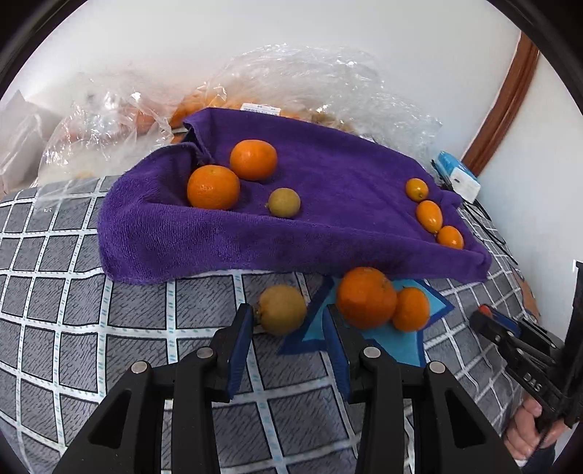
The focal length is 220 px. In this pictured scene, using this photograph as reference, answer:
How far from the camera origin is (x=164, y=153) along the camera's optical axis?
13.6cm

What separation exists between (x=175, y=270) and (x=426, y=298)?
16.9cm

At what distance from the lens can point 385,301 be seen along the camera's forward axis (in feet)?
0.41

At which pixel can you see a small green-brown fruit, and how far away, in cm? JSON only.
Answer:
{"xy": [284, 202], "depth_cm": 16.4}

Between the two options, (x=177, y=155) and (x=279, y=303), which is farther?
(x=177, y=155)

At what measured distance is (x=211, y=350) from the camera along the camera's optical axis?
7.2 centimetres

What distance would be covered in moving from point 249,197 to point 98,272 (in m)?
0.13

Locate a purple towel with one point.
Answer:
(328, 218)

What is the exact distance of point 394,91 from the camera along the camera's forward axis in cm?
34.9

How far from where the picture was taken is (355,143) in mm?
285

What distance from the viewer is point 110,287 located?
10.5cm

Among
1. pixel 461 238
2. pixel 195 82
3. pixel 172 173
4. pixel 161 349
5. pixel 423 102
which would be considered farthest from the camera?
pixel 423 102

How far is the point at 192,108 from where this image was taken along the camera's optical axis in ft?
0.86

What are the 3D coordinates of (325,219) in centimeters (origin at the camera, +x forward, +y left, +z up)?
(19.0, -3.1, 2.9)

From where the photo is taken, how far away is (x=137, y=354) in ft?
0.30

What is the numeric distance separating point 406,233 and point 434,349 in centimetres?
12.4

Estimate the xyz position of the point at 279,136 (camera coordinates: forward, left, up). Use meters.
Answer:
(0.261, 0.013, 0.149)

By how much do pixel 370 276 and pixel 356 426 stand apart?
0.09 metres

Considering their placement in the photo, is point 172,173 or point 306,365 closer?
point 306,365
